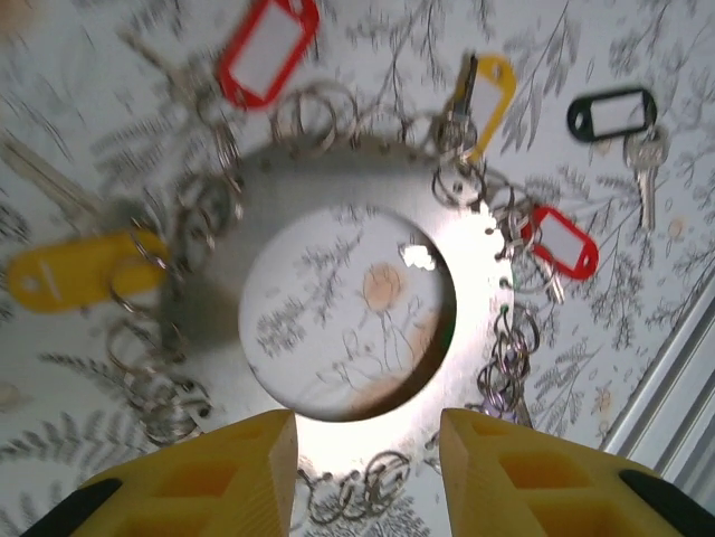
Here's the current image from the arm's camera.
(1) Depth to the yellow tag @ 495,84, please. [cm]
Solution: Approx. 18.4 centimetres
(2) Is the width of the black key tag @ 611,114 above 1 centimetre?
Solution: Yes
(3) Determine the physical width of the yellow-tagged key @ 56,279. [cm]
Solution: Approx. 2.2 centimetres
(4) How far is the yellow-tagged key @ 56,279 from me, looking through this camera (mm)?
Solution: Approx. 142 millimetres
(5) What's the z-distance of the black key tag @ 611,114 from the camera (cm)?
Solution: Approx. 20.2 centimetres
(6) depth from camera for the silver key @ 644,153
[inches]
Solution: Approx. 8.3 inches
